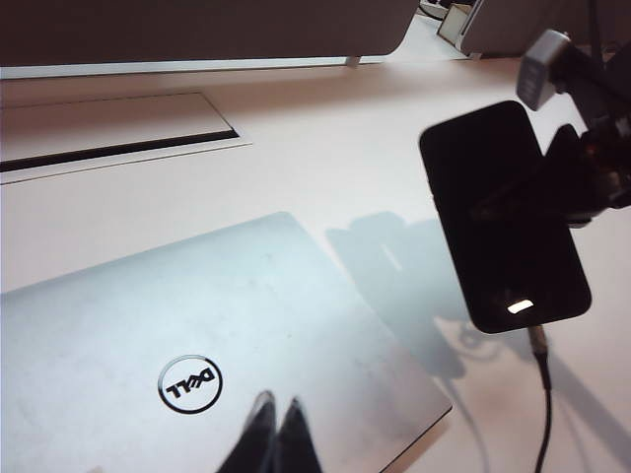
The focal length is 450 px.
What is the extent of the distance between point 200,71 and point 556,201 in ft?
1.598

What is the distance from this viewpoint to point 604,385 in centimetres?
43.8

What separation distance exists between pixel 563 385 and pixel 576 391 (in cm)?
1.3

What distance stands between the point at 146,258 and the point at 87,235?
0.064 m

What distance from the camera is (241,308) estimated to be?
13.45 inches

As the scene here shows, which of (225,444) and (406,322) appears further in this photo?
(406,322)

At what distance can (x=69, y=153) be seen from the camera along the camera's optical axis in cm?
42.4

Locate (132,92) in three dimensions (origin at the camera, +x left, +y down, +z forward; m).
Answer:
(0.223, -0.170, 0.524)

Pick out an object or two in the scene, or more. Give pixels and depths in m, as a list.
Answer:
- phone [503, 217]: 0.321 m

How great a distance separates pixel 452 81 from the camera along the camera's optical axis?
89.3 centimetres

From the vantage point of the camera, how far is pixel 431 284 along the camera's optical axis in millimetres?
459

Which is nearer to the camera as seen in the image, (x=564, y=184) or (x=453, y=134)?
(x=564, y=184)

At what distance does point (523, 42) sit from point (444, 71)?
30.4 cm

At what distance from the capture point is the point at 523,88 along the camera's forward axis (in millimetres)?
359

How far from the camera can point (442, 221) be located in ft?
1.115

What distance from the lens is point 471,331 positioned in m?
0.430

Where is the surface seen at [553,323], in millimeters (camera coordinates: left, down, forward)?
(-244, 91, 478)

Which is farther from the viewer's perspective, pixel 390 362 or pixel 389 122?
pixel 389 122
